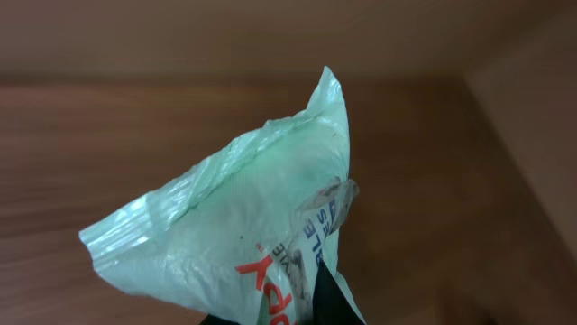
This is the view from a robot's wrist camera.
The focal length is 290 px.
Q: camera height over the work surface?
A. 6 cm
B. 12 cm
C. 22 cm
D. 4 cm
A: C.
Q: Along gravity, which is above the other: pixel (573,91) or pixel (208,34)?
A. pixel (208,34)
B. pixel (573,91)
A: B.
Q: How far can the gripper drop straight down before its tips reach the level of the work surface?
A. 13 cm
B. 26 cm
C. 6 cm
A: A.
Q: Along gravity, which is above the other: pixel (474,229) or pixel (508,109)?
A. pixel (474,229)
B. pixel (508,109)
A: B.
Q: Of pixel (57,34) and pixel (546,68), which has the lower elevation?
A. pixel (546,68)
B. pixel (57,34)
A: B.
